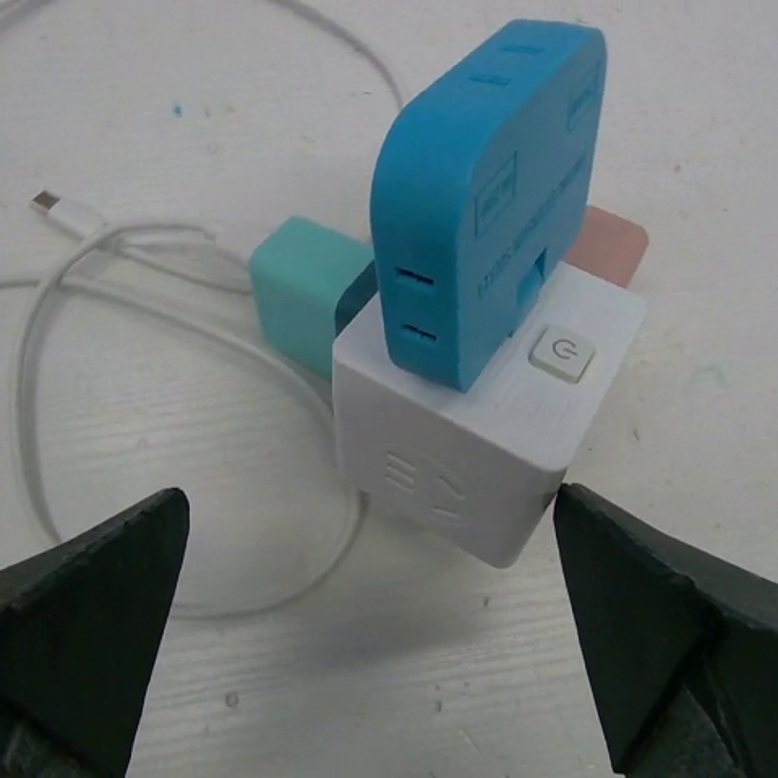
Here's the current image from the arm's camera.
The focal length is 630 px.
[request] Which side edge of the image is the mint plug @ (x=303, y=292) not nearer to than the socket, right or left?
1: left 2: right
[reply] 2
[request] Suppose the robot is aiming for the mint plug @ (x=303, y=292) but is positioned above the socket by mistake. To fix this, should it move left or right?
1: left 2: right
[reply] 1
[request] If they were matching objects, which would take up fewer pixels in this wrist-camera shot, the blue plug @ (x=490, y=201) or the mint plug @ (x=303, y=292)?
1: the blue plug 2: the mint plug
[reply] 2
